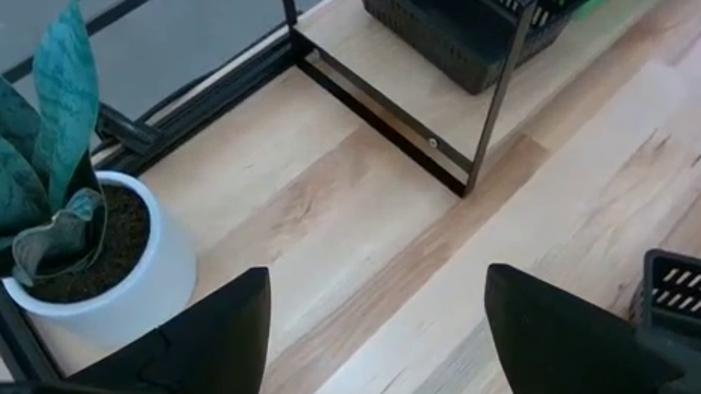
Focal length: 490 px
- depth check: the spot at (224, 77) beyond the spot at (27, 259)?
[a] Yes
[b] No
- a
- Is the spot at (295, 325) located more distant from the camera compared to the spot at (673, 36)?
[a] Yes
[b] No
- b
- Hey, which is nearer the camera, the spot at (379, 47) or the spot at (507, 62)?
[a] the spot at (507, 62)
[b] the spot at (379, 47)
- a
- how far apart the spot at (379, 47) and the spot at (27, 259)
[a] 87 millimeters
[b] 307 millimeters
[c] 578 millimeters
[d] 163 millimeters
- b
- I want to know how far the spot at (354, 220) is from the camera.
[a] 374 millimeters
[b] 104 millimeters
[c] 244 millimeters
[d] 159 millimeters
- a
